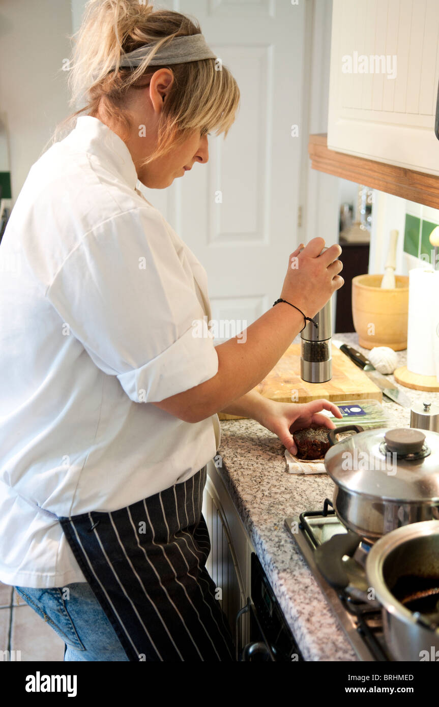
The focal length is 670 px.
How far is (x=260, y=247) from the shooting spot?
9.59ft

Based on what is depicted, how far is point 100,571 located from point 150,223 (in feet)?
1.63

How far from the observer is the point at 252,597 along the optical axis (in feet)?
3.74

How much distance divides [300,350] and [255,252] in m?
1.27

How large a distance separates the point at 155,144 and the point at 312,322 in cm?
49

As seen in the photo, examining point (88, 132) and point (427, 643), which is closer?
point (427, 643)

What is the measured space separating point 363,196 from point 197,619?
11.2 feet

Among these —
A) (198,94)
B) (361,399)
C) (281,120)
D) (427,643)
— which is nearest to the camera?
(427,643)

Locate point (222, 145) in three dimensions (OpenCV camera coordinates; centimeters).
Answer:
(1, -85, 274)

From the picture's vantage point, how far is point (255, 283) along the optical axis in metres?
2.96

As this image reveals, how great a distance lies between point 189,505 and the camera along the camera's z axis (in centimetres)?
108

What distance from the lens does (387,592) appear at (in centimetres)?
66

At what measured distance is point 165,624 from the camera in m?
0.99

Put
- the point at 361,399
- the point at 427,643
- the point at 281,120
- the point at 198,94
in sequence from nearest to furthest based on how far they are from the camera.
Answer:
1. the point at 427,643
2. the point at 198,94
3. the point at 361,399
4. the point at 281,120

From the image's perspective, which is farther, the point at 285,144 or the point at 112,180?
the point at 285,144

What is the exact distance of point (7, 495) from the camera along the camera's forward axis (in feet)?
3.26

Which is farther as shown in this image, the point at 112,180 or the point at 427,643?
the point at 112,180

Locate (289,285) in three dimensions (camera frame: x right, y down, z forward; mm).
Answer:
(111, -109, 1064)

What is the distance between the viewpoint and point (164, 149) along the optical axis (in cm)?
98

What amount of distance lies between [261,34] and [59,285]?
2214mm

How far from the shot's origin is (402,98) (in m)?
1.15

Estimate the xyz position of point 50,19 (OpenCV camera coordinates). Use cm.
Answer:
(-73, -145, 289)
